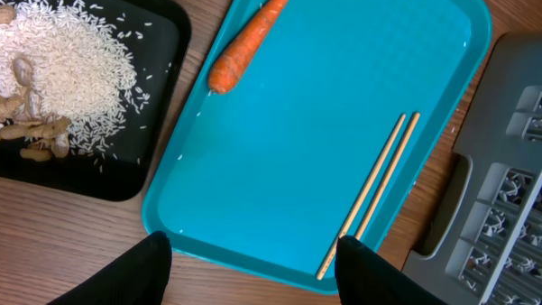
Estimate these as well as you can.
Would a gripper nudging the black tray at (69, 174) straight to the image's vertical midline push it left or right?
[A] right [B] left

[A]

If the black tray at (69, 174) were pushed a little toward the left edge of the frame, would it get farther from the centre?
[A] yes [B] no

[A]

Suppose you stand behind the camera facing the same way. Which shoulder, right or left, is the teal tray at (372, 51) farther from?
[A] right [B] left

[B]

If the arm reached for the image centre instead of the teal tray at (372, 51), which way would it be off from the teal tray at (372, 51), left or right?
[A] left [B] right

[A]

